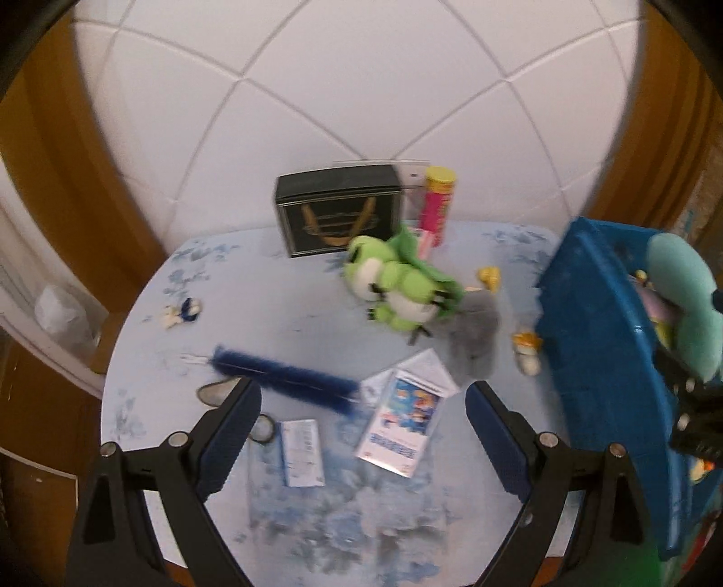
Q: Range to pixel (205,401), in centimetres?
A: 43.9 centimetres
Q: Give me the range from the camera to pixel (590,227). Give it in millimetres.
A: 307 millimetres
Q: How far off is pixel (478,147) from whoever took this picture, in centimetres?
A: 58.4 centimetres
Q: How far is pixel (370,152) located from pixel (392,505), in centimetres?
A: 74.7 centimetres
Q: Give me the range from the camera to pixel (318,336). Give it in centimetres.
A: 56.0 centimetres
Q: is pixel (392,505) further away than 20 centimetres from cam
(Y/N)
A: Y
